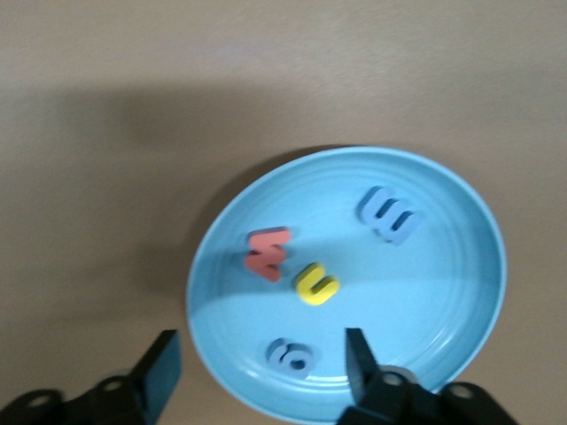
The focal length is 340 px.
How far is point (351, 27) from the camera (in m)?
0.183
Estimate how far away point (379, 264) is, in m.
0.226
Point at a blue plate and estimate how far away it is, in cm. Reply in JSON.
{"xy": [423, 294], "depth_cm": 23.4}
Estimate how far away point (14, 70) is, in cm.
17.7
